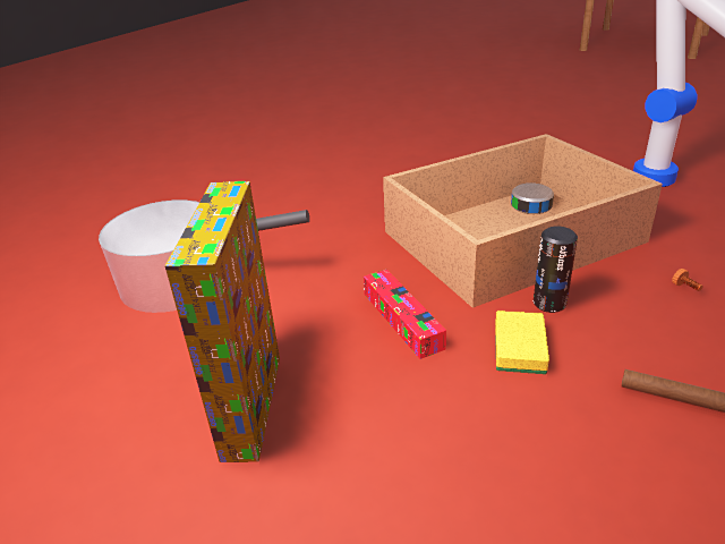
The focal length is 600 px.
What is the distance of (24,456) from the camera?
2.547 ft

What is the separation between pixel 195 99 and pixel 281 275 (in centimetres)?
120.5

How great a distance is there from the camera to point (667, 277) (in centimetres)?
103.2

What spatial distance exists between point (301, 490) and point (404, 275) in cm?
46.9

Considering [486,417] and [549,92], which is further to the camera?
[549,92]

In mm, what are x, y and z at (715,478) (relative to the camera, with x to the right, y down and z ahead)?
(407, 238, 693)

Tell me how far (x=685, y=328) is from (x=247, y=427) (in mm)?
670

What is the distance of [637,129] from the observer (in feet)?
5.27

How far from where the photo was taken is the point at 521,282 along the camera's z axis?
101.5cm

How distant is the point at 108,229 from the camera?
1060 mm

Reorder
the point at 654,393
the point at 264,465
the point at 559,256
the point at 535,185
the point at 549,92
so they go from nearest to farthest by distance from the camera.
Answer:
the point at 264,465, the point at 654,393, the point at 559,256, the point at 535,185, the point at 549,92

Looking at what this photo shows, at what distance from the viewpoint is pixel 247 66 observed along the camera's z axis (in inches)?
94.19

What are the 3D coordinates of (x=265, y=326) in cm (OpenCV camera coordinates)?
(-13.1, 7.4, 81.2)

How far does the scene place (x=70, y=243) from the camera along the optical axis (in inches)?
49.12

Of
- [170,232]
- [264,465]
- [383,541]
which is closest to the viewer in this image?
[383,541]

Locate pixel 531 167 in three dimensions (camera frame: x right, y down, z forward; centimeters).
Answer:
(36.7, -22.7, 130.3)

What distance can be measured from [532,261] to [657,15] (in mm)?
607

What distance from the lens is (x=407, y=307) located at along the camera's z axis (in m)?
0.93

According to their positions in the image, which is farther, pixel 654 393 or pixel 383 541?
pixel 654 393

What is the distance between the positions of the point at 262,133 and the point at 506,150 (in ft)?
2.57

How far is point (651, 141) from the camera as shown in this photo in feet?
4.25

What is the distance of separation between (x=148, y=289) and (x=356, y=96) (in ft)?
3.94

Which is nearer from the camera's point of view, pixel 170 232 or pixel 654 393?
pixel 654 393
